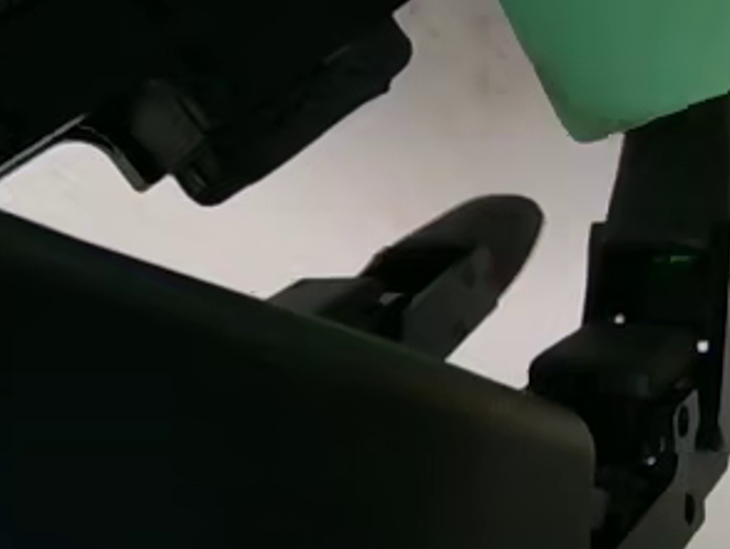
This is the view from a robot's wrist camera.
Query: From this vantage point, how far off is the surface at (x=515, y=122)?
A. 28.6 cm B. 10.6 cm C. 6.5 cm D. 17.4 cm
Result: A
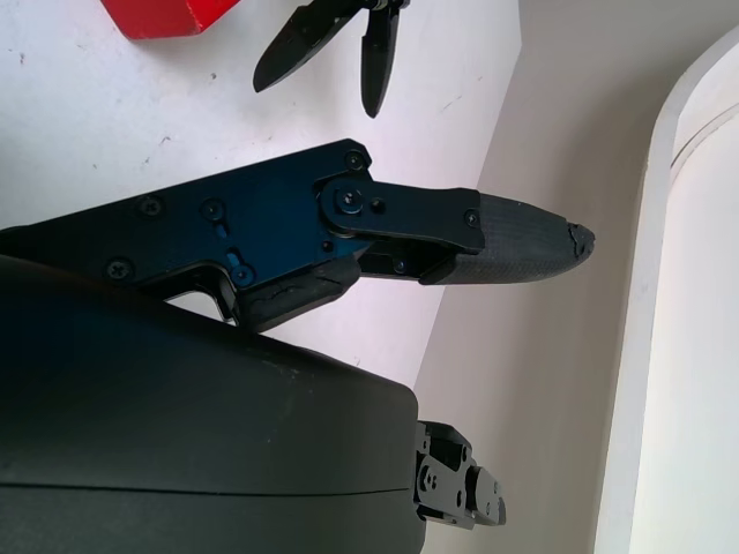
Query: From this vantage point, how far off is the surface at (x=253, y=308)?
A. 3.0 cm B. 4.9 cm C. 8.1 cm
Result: C
